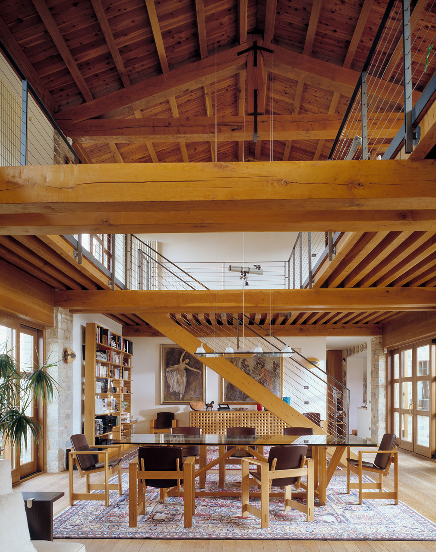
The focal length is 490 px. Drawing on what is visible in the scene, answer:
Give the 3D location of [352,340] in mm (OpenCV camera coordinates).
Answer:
(3830, 1832, 13922)

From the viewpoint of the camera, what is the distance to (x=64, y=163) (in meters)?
7.50

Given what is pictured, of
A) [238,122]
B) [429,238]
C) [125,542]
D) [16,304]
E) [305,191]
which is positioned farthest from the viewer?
[238,122]

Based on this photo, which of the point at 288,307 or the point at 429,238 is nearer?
the point at 429,238

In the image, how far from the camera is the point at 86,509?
17.7ft

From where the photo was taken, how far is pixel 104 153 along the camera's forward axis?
8.66m

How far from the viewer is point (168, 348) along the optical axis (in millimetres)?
12266

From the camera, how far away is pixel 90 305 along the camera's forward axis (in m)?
7.60

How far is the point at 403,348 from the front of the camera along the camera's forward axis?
10742 mm

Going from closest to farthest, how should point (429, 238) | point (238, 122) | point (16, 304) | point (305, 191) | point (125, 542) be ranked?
1. point (305, 191)
2. point (125, 542)
3. point (429, 238)
4. point (16, 304)
5. point (238, 122)

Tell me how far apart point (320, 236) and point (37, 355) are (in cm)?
605

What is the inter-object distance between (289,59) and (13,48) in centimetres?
375

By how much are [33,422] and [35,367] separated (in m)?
2.46

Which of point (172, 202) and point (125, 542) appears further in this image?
point (125, 542)

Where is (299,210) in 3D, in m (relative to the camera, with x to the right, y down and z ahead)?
(0.65, -0.52, 3.87)

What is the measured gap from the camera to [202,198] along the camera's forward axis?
3377 millimetres

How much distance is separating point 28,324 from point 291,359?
6.73 m

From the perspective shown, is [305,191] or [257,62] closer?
[305,191]

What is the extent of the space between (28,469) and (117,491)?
5.58ft

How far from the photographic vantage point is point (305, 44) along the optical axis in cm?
691

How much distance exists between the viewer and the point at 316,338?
1218 centimetres

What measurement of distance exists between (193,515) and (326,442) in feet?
5.44

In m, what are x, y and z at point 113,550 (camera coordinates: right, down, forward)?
(-0.89, 2.35, 4.18)
